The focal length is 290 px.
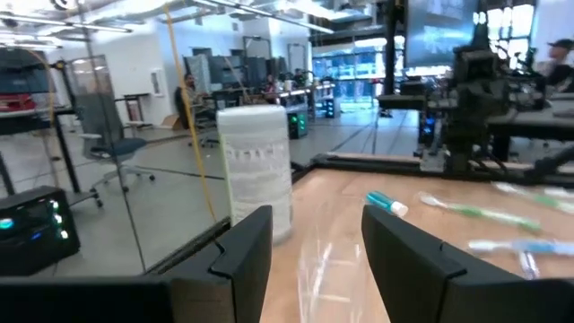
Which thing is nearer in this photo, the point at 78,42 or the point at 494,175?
the point at 494,175

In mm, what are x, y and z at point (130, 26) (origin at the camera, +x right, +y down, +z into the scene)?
(-3012, -2613, 5453)

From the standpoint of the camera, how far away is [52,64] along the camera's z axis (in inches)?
100.10

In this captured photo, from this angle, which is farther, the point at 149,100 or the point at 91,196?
the point at 149,100

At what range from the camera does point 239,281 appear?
0.209 ft

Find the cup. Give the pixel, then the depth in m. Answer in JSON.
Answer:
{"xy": [325, 268], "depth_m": 0.397}

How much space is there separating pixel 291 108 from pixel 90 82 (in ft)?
10.116

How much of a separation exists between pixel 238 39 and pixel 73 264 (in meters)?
4.725

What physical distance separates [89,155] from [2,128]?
37.05 inches

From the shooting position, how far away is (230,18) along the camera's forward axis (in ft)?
17.928

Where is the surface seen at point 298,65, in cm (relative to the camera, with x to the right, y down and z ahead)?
(17.1, -192.3, 562.2)

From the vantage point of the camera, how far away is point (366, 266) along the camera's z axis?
395 mm

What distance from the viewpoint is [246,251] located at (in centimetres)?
7.0

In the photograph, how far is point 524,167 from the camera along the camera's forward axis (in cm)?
66.1

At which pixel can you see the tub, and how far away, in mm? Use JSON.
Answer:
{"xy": [257, 170], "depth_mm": 424}

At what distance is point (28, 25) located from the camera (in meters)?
4.206

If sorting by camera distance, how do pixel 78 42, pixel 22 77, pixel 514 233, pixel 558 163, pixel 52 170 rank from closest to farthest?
pixel 514 233 → pixel 558 163 → pixel 22 77 → pixel 52 170 → pixel 78 42

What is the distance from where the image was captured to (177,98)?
5.702m

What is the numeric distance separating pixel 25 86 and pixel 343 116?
15.127 ft
